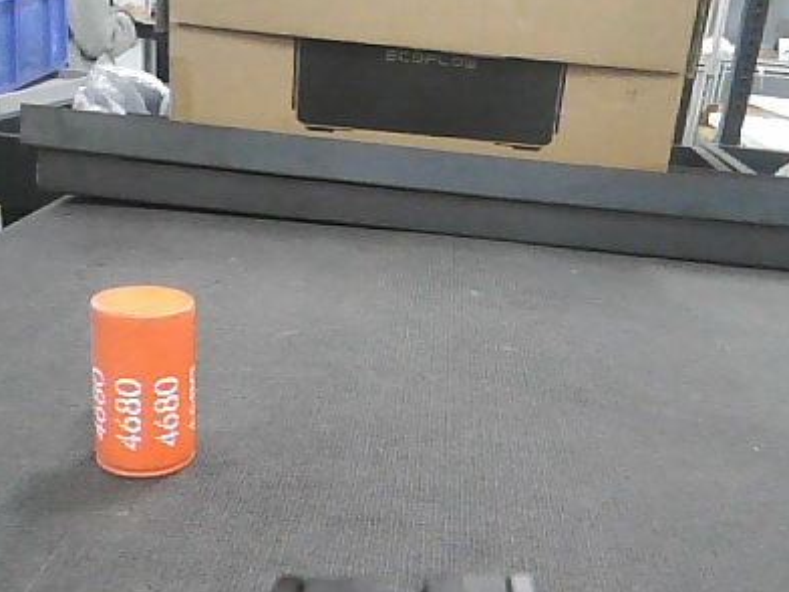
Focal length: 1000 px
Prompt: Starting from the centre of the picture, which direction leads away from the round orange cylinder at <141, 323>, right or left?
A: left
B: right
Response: B: right

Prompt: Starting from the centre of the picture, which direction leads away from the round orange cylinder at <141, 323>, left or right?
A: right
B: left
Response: A: right

